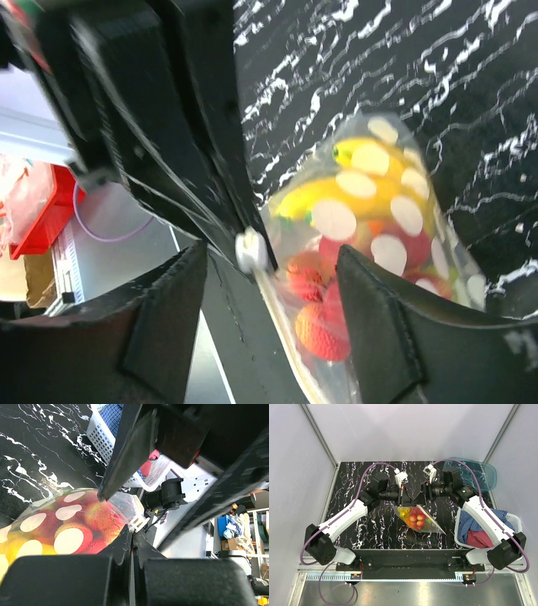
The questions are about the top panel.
The straight-line distance between the gripper tips and the slider seen at (250, 249) is 0.9 centimetres.
